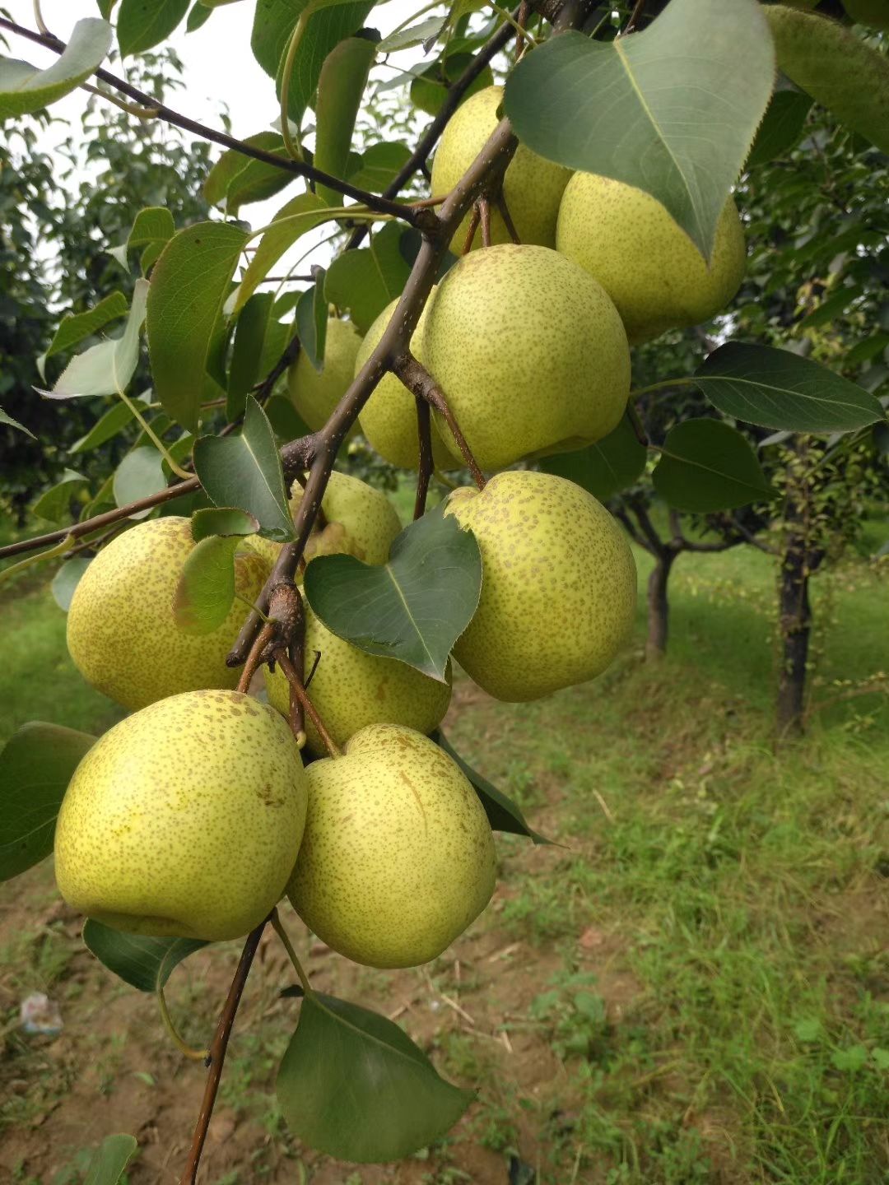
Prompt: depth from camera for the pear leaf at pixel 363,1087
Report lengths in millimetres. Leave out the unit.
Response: 462

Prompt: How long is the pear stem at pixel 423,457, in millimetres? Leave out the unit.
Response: 45

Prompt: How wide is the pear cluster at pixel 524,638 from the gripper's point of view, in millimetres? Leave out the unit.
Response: 164

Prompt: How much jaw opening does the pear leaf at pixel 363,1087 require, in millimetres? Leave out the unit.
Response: 67

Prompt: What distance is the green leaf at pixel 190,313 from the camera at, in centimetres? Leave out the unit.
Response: 48.1

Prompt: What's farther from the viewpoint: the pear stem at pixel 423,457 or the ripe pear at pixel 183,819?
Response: pear stem

